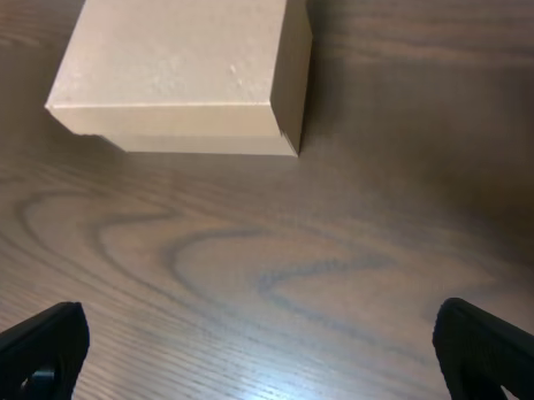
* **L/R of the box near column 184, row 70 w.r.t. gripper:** left
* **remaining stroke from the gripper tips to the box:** 22 cm
